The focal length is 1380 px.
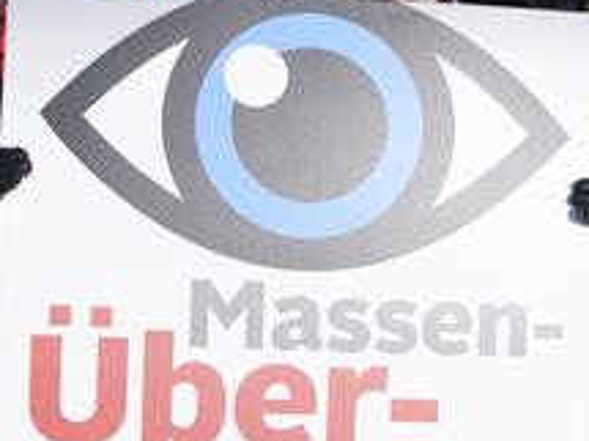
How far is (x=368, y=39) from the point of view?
2.36 m

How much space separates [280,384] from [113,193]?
0.43 metres

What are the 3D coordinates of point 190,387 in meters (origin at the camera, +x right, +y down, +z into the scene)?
(-0.18, 0.28, 2.34)

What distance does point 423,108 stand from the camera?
2347 millimetres

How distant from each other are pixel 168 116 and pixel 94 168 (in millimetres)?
152

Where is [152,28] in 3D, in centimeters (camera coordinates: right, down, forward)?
(-24, -32, 236)

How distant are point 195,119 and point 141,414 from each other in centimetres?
51

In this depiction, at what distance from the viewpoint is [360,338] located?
234cm

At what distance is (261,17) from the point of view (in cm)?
236

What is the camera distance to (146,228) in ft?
7.68

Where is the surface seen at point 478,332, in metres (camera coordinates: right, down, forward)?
(0.31, 0.19, 2.34)

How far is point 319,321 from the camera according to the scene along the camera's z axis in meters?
2.34

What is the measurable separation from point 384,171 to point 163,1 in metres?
0.47

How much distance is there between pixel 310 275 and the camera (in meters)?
2.33

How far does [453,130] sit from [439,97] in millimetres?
60

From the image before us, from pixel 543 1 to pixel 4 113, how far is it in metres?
1.37

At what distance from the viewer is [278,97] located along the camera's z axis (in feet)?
7.71

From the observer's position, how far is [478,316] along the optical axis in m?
2.34
